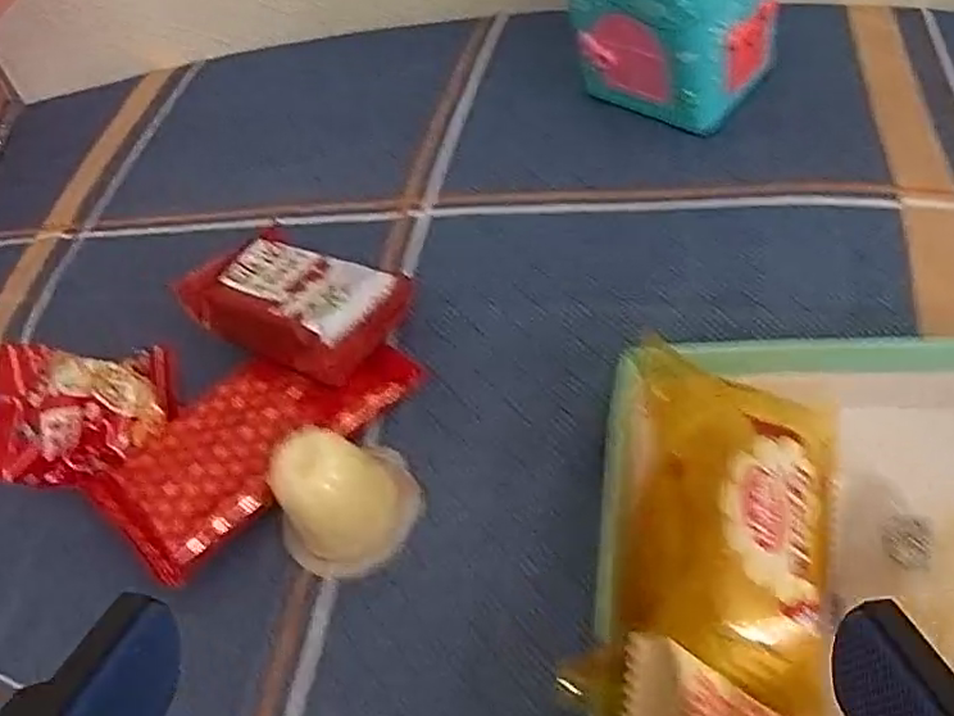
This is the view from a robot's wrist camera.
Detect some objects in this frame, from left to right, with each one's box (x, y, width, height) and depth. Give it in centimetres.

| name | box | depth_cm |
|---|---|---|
| red snack package | [81, 345, 343, 241] | 25.3 |
| red snack package | [174, 226, 240, 160] | 26.5 |

